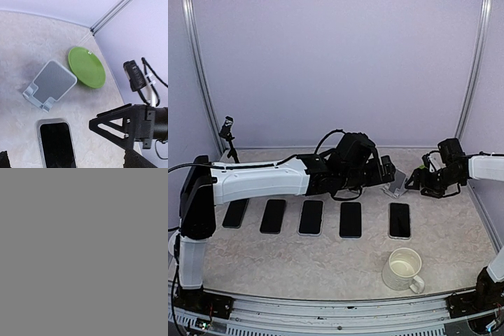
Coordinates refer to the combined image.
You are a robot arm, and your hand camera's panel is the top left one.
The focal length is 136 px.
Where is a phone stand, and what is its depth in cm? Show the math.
Pixel: (50, 85)
Opposite edges: (36, 75), (62, 96)
Span in pixels = √((62 − 36)² + (96 − 75)²) = 33 px
True span ≈ 6.5 cm
Depth = focal length × true span / span in pixels = 136 × 6.5 / 33 = 26.8 cm
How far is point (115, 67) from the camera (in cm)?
58.1
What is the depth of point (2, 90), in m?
0.262
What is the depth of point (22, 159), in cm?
22.8
